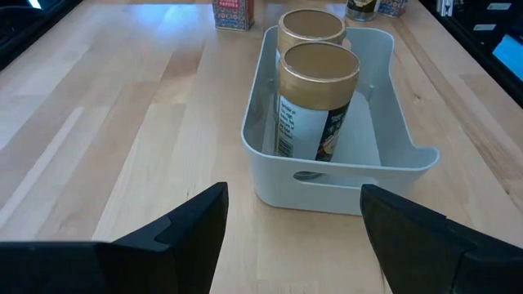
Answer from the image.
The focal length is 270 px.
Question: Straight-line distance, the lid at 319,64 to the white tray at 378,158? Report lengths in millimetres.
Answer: As the crow flies, the lid at 319,64 to the white tray at 378,158 is 136 mm.

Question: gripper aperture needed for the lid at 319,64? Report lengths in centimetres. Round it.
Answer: To fit around the lid at 319,64, the fingers should spread 5 cm.

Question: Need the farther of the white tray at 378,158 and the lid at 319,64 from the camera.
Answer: In terms of distance to the camera, between the white tray at 378,158 and the lid at 319,64 the larger belongs to the white tray.

